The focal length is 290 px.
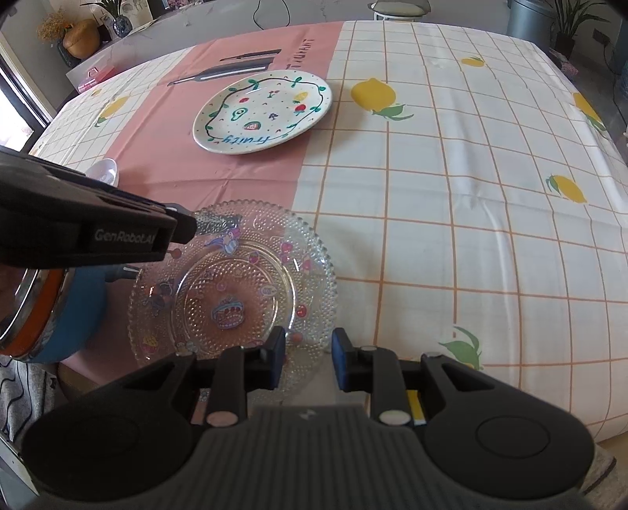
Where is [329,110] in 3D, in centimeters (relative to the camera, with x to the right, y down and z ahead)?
(2.0, -15.5, 26.8)

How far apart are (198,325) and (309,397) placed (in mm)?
77

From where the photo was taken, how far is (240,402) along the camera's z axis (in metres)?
0.06

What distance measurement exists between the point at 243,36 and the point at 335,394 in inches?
22.89

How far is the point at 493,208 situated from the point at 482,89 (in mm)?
188

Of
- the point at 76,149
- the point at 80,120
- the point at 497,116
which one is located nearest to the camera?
the point at 497,116

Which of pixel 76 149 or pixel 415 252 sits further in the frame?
pixel 76 149

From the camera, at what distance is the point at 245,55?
370 millimetres

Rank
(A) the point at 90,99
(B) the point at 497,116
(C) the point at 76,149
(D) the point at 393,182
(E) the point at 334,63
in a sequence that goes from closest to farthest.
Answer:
(D) the point at 393,182 < (B) the point at 497,116 < (E) the point at 334,63 < (C) the point at 76,149 < (A) the point at 90,99

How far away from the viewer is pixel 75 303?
15.3 cm

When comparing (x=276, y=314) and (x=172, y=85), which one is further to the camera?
(x=172, y=85)

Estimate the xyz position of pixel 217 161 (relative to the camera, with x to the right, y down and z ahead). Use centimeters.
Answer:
(-8.7, -9.7, 25.8)

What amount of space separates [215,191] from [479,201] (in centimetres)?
21.9

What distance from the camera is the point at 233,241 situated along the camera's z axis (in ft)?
0.59

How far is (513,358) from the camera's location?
0.15 m

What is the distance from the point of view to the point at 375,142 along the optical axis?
0.24 m

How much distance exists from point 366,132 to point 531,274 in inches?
7.28

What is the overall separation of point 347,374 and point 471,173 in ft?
0.67

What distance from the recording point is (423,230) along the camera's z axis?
0.20 metres

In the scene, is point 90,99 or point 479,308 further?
point 90,99

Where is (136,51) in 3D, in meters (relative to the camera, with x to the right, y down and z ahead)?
(-1.202, -1.475, 1.359)

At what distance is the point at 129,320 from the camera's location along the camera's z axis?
0.17 metres

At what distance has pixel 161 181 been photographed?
0.26 meters
